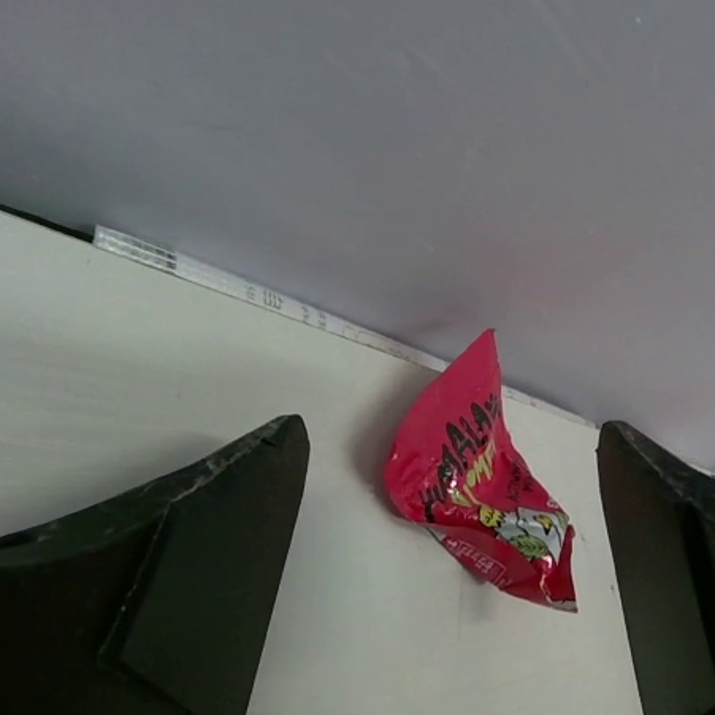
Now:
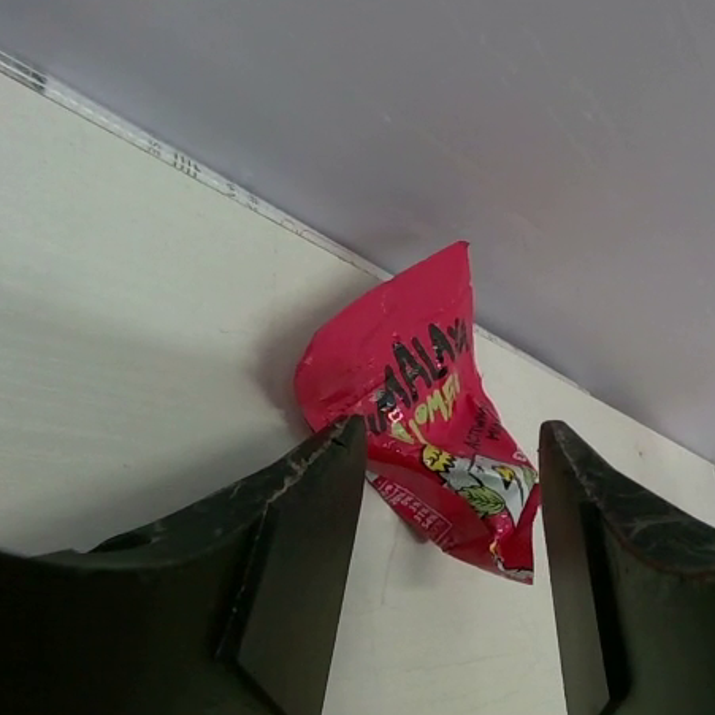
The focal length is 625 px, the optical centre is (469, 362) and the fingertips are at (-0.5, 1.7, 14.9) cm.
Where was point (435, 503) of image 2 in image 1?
[491, 552]
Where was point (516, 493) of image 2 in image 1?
[554, 538]
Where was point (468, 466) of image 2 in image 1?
[515, 520]
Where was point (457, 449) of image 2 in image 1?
[502, 504]
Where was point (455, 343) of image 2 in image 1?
[491, 413]
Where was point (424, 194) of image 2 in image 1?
[457, 296]
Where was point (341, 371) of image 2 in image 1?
[412, 456]
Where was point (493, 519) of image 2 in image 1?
[539, 561]
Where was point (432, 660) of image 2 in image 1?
[497, 680]
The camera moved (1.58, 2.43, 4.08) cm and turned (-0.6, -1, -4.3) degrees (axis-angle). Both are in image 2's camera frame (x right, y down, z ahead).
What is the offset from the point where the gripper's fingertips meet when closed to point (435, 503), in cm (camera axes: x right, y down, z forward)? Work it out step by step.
Same point in image 1: (491, 552)
Lens distortion: small
With the camera's turn undone = (491, 552) rotated by (0.6, 1, 4.3) degrees = (488, 547)
Parallax in x = 488 - 435 = 53 px
Pixels from centre = 488 - 469 = 19 px
Depth = (focal length * move right - pixels from centre * move ahead) / parallax = (625 * 1.58 - 19 * 4.08) / 53 = (987.5 - 77.52) / 53 = 909.98 / 53 = 17.2 cm
Right of the camera = (x - centre x) * depth / focal length = (435 - 469) * 17.2 / 625 = -0.9 cm
Down from the camera = (y - centre y) * depth / focal length = (503 - 362) * 17.2 / 625 = 3.9 cm
Offset = (right, down, depth) - fingertips = (-0.9, 3.9, 17.2) - (-0.5, 1.7, 14.9) = (-0.4, 2.2, 2.3) cm
Would the fingertips close on that exact spot? no
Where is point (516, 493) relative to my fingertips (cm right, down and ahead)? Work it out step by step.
Same point in image 1: (554, 538)
Lens distortion: small
With the camera's turn undone = (554, 538) rotated by (0.6, 1, 4.3) degrees = (552, 538)
Parallax in y = 538 - 493 = 45 px
Pixels from centre = 538 - 362 = 176 px
Depth = (focal length * move down - pixels from centre * move ahead) / parallax = (625 * 2.43 - 176 * 4.08) / 45 = (1518.75 - 718.08) / 45 = 800.67 / 45 = 17.8 cm
Right of the camera = (x - centre x) * depth / focal length = (516 - 469) * 17.8 / 625 = 1.3 cm
Down from the camera = (y - centre y) * depth / focal length = (493 - 362) * 17.8 / 625 = 3.7 cm
Offset = (right, down, depth) - fingertips = (1.3, 3.7, 17.8) - (-0.5, 1.7, 14.9) = (1.8, 2.0, 2.9) cm
Would the fingertips close on that exact spot? no
